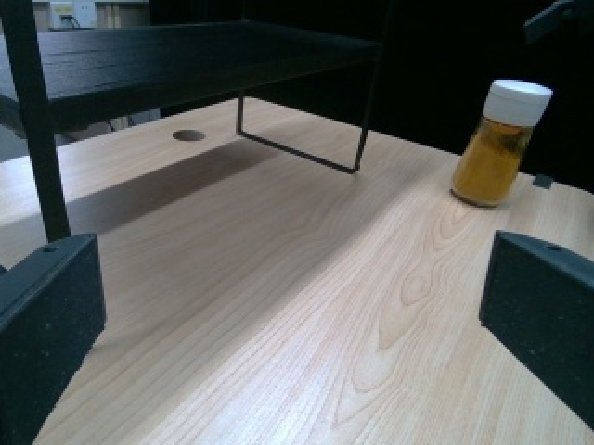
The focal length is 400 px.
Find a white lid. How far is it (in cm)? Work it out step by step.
Position in the image: (516, 102)
Edge pixels: (510, 123), (523, 83)
Size in pixels = sqrt((523 - 510)^2 + (123 - 83)^2) = 42 px
Actual size ≈ 5.8 cm
Distance from the camera = focal length * actual size / size in pixels = 400 * 5.8 / 42 = 55.2 cm
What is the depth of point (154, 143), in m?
0.719
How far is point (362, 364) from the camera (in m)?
0.335
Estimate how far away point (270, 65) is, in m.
0.383
